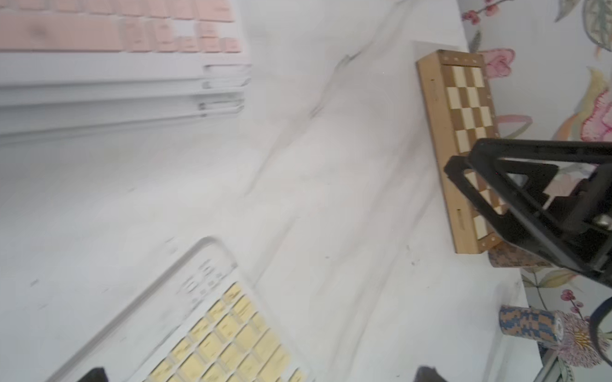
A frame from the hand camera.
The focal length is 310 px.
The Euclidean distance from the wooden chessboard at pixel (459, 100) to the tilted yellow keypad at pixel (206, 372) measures 41 centimetres.
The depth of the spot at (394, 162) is 38 centimetres.
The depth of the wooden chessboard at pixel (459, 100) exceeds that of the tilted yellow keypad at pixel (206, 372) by 22 centimetres.
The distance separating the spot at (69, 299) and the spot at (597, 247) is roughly 28 centimetres.
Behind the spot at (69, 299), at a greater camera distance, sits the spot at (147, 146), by 4 centimetres.
